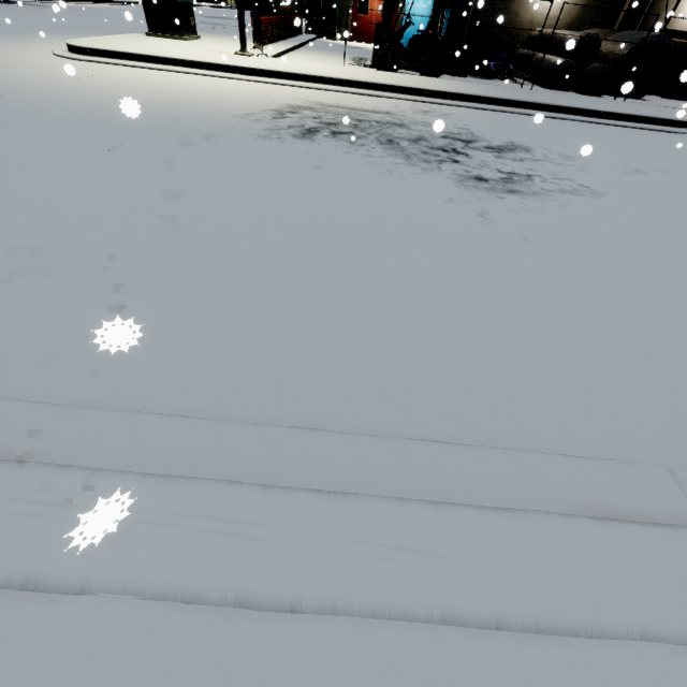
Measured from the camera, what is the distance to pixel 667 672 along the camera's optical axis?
3.40ft

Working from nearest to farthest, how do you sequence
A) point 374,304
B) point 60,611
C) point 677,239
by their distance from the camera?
point 60,611
point 374,304
point 677,239

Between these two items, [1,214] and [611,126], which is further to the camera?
[611,126]

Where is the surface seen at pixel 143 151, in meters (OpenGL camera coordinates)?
(-2.69, 2.58, -4.62)

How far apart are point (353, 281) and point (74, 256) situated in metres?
2.25

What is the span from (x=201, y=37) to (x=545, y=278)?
60.0 ft

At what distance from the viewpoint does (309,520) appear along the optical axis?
3.97ft

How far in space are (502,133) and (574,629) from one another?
8.92 metres

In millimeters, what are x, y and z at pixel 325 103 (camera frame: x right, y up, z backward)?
(-418, 5664, -8109)

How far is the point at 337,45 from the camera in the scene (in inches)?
780

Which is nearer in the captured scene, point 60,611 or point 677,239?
point 60,611

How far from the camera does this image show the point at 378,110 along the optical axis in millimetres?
8125

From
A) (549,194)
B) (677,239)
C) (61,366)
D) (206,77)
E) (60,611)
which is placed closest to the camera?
(60,611)

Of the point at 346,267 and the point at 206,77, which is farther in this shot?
the point at 206,77

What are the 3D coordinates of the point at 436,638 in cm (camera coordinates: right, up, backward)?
(28, -90, -105)

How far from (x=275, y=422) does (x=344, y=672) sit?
1.05m

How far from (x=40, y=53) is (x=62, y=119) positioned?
24.4 feet

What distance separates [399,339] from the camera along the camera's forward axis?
2.41 meters

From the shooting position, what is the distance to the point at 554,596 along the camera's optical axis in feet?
3.68

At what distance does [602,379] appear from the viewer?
2289 mm

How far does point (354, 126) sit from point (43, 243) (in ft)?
19.2

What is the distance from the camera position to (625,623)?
1089mm

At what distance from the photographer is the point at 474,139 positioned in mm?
6922
